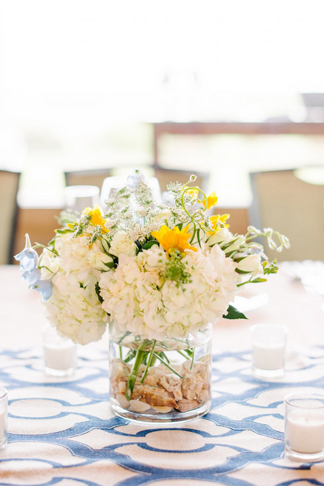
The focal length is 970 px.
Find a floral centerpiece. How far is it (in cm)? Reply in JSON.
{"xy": [149, 289], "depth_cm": 104.9}
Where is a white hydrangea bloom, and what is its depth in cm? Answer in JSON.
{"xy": [164, 298], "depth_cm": 104.2}
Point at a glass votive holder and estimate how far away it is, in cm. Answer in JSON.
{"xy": [268, 350], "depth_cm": 130.4}
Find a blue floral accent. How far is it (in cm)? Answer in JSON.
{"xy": [33, 271], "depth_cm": 111.7}
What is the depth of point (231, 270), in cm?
108.2
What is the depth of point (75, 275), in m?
1.101
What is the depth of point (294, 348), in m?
1.400
